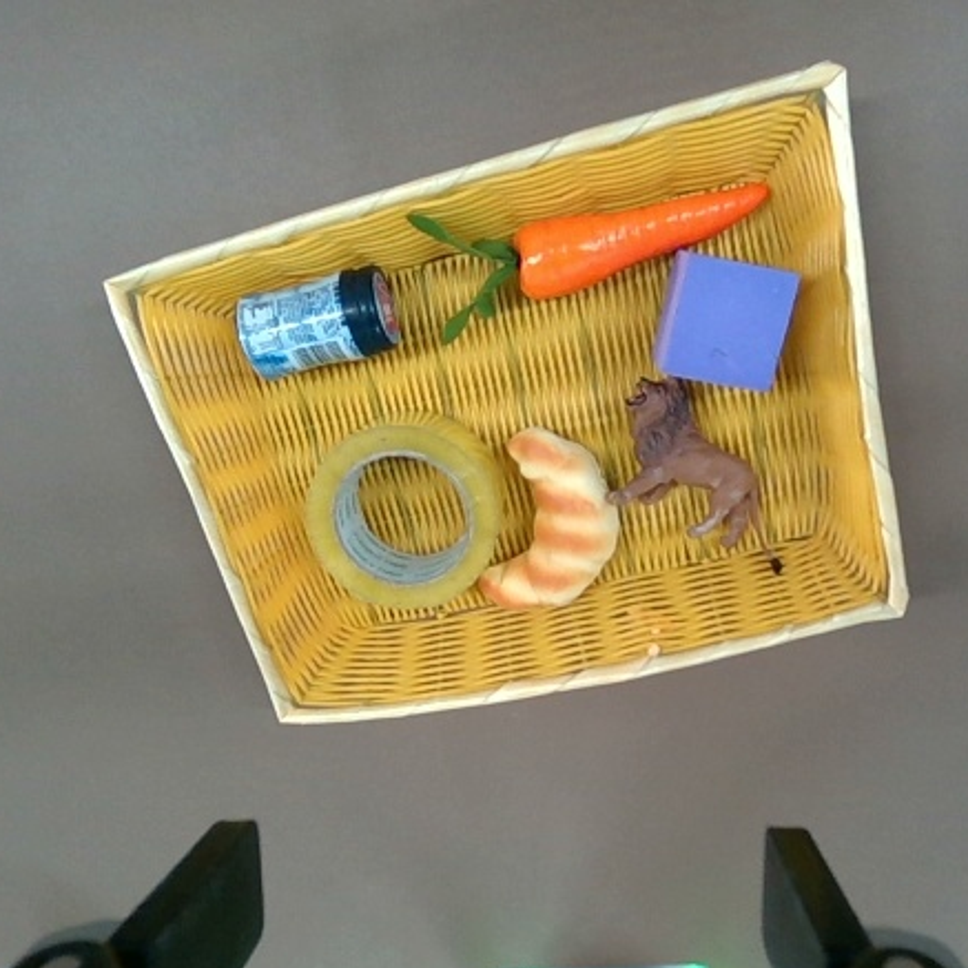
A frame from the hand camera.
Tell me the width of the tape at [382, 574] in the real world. 4.4 inches.
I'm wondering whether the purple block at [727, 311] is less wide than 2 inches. Nope.
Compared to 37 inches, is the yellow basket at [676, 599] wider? Nope.
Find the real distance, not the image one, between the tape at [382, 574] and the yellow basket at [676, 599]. 7.0 inches.
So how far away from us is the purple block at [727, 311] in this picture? 17.4 inches.
